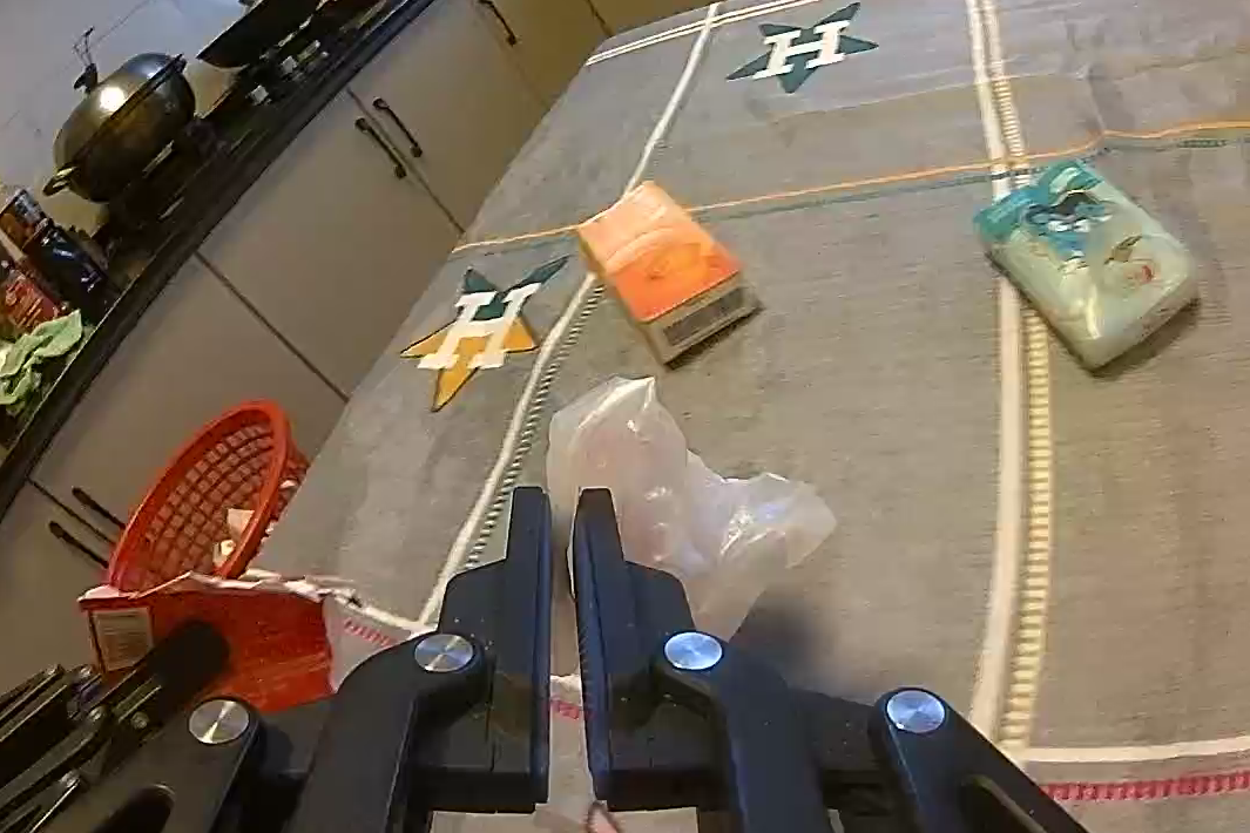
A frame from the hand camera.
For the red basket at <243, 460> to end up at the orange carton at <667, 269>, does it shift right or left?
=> right
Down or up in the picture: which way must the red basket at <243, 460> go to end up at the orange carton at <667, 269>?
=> up
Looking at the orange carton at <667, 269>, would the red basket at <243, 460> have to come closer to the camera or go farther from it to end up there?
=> closer
